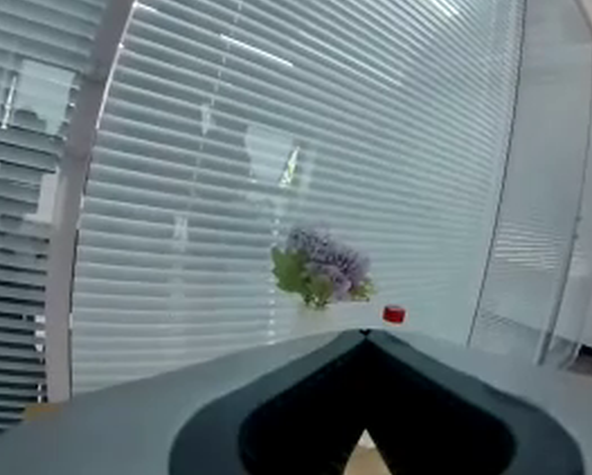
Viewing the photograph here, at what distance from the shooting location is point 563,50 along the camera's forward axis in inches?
42.04

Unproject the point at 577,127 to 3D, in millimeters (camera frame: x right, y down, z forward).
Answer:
(1412, -517, 1284)

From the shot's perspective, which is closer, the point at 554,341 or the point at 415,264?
the point at 415,264

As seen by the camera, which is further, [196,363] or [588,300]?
[588,300]

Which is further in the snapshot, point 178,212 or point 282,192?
point 282,192

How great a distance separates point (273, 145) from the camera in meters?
0.547

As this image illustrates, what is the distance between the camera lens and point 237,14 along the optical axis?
0.459 metres

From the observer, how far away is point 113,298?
48.2cm

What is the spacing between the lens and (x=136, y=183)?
46.1 centimetres

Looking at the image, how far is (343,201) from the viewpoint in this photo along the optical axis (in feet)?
2.118

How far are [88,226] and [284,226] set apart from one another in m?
0.300

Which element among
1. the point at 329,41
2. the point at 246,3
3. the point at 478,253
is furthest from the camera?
the point at 478,253

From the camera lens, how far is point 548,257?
4.319 ft

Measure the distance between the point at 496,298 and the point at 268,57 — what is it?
1.076 m

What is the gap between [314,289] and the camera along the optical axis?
0.461 meters

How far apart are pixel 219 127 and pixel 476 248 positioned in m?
0.810

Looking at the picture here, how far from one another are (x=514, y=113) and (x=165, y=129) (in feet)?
3.379

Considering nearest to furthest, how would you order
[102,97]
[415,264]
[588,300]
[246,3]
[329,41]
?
[102,97]
[246,3]
[329,41]
[415,264]
[588,300]

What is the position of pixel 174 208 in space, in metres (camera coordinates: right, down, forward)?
(-0.178, -0.039, 0.496)

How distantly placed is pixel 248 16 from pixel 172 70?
151 mm

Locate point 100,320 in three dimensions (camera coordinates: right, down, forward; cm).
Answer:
(-28.2, 12.5, 47.9)

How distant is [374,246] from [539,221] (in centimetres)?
93.4

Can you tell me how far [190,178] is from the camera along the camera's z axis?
19.57 inches
